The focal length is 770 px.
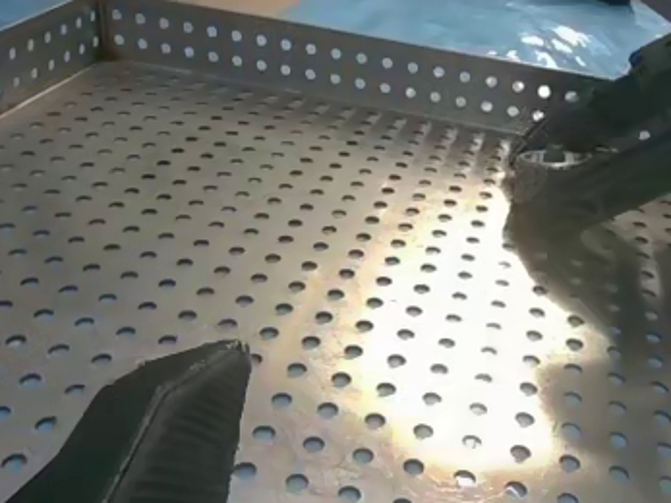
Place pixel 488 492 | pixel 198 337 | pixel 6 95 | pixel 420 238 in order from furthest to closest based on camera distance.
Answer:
1. pixel 6 95
2. pixel 420 238
3. pixel 198 337
4. pixel 488 492

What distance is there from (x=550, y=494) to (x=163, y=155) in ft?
0.802

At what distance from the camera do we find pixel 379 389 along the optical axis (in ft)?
0.789

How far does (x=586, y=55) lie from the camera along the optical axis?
21.67 inches

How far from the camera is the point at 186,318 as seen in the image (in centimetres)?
26.8

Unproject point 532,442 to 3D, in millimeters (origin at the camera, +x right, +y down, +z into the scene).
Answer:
(59, 57, 221)

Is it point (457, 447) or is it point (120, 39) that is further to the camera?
point (120, 39)

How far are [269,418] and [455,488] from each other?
0.191ft

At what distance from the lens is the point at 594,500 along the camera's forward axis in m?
0.202

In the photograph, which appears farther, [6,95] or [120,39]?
[120,39]

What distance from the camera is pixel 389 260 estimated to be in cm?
30.5

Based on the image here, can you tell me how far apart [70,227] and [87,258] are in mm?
24

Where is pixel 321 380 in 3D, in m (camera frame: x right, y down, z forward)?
(-0.004, 0.041, 0.240)

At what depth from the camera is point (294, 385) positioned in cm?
23.8

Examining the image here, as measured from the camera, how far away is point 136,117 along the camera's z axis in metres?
0.407

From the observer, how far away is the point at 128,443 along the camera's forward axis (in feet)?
0.236

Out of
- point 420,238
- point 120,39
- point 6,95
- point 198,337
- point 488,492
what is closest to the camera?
point 488,492

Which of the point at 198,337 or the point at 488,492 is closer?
the point at 488,492

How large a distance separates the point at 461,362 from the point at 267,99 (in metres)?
0.240

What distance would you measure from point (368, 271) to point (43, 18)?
0.773 feet

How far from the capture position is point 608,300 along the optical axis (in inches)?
11.25

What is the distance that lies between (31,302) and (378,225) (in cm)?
13.7

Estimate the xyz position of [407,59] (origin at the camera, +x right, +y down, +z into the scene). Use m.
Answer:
(0.041, -0.109, 0.436)
